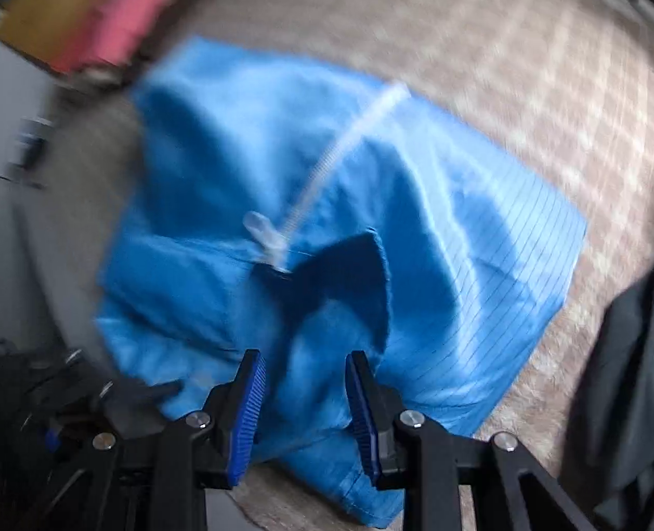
[request] the depth at the spot at (193,36)?
[reply] 31.8 centimeters
[request] What's the distance to the white zipper from the camera position?
[reply] 17.7 centimeters
[request] How far away from the viewer does the spot at (491,321) sit?
[reply] 16.4 centimeters
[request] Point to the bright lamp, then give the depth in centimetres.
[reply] No bright lamp in view
